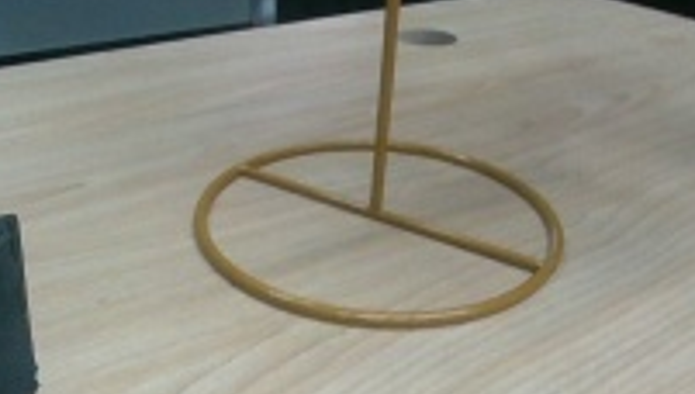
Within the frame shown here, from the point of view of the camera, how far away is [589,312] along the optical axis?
28.7 centimetres

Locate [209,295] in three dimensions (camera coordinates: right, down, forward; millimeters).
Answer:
(-53, 38, 283)

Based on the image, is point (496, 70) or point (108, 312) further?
point (496, 70)

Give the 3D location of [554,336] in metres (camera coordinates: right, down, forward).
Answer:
(0.074, 0.050, 0.272)

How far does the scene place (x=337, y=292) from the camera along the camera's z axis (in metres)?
0.29

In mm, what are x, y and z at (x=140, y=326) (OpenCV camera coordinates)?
(-74, 46, 263)

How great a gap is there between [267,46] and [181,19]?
138.4 centimetres

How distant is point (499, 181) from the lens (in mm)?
382

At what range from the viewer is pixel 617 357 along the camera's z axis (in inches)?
10.35

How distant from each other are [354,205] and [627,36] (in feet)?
1.28

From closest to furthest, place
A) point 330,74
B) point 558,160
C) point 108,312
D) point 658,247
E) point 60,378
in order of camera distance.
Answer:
1. point 60,378
2. point 108,312
3. point 658,247
4. point 558,160
5. point 330,74

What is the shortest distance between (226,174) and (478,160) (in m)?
0.13

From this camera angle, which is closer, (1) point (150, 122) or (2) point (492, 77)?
(1) point (150, 122)

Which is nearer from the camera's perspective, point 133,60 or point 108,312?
point 108,312

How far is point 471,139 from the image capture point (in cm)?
42.9

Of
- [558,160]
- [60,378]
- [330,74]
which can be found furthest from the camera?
[330,74]

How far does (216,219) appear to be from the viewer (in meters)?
0.34

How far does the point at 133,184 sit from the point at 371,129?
0.473ft

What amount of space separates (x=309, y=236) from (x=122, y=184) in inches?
4.00

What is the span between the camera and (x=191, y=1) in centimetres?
186.4

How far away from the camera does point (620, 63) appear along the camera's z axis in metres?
0.57

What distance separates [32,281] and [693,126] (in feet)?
1.26

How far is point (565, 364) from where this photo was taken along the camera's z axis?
0.849ft
